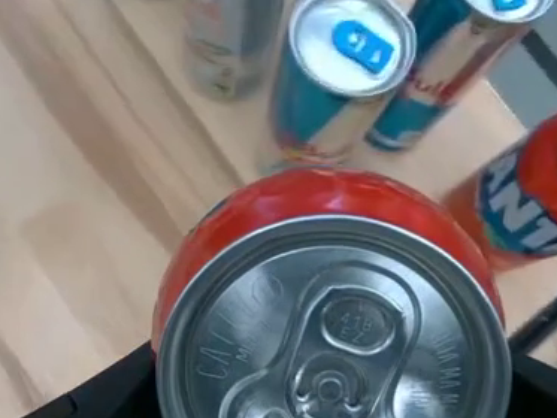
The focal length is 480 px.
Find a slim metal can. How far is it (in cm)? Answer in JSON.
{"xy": [348, 51], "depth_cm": 19.7}
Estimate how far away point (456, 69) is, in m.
0.242
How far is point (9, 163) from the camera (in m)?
0.347
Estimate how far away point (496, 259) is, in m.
0.288
